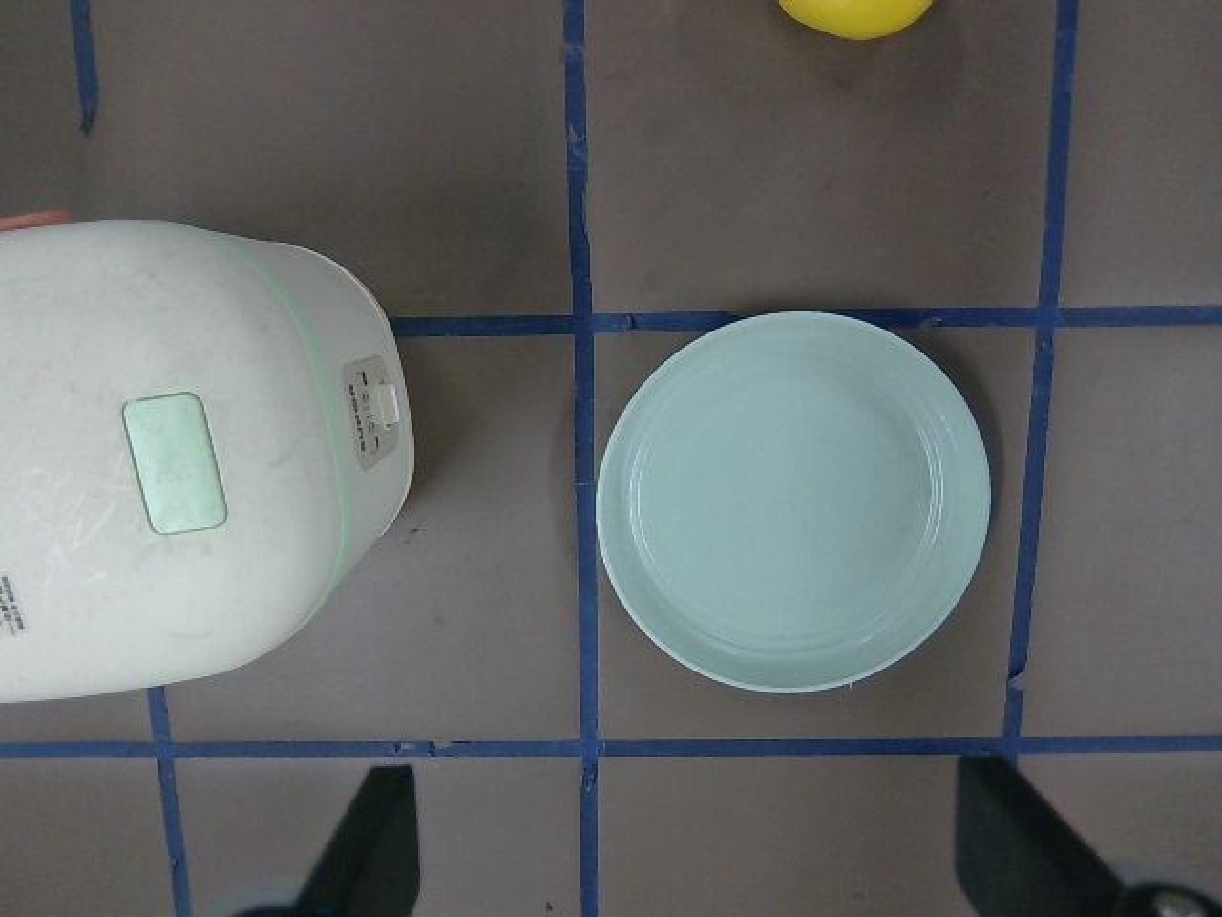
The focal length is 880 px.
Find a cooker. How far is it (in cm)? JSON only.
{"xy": [172, 461], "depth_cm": 28.6}
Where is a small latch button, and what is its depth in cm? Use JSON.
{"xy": [382, 407], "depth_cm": 38.6}
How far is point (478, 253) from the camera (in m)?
0.454
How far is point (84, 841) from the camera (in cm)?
52.5
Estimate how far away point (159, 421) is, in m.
0.283
